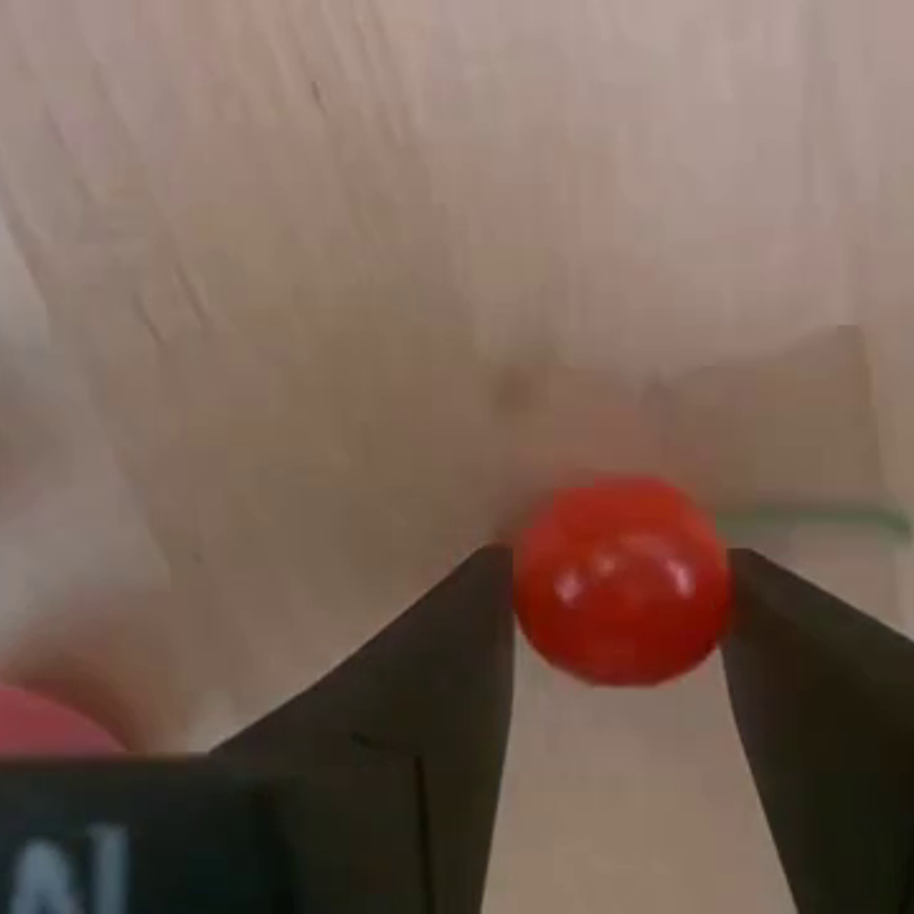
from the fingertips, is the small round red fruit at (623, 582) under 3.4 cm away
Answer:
Yes.
